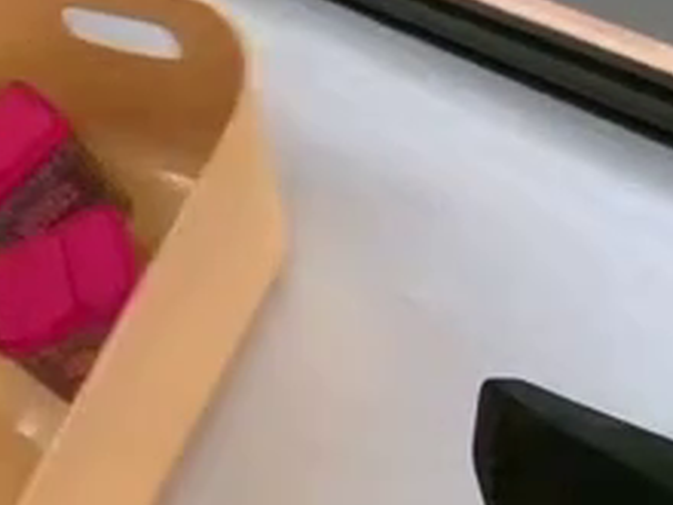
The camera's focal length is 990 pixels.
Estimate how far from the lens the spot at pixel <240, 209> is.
37.5cm.

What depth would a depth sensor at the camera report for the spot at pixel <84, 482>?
33.1cm.

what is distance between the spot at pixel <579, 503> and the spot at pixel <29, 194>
36.0cm.

